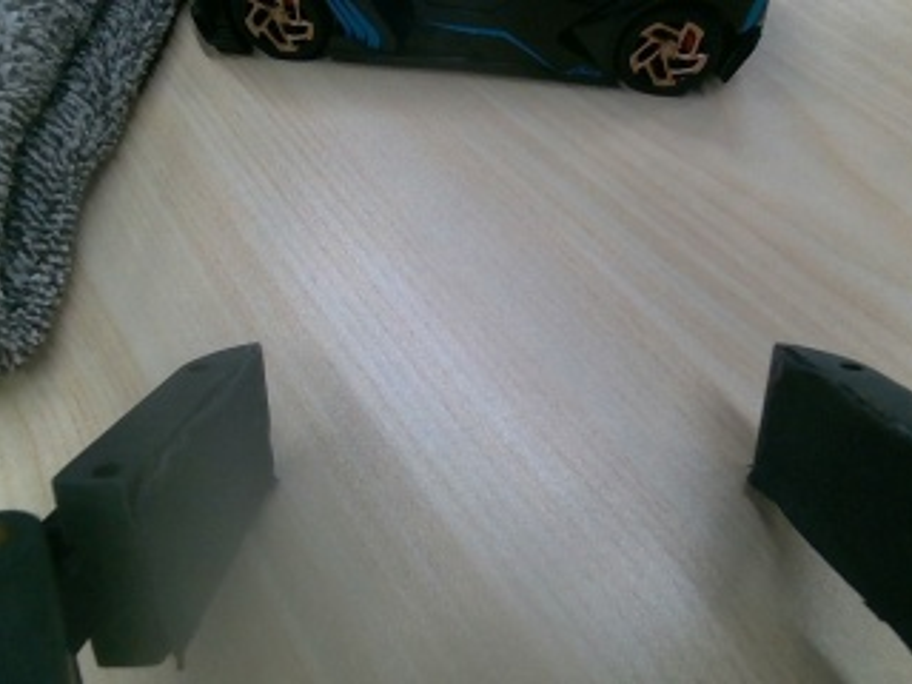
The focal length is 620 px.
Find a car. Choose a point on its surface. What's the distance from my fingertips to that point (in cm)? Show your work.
Where the fingertips would meet: at (509, 377), depth: about 11.2 cm
Car: at (651, 47), depth: about 13.8 cm
Forward = object depth - fingertip depth = 13.8 - 11.2 = 2.6 cm
Right of the fingertips: about 3.4 cm
Down from the fingertips: about -7.2 cm
Distance = sqrt(forward^2 + right^2 + down^2) = sqrt(2.6^2 + 3.4^2 + (-7.2)^2) = 8.4 cm
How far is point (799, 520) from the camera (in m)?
0.080
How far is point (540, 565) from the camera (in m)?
0.096
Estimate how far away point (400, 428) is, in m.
0.107
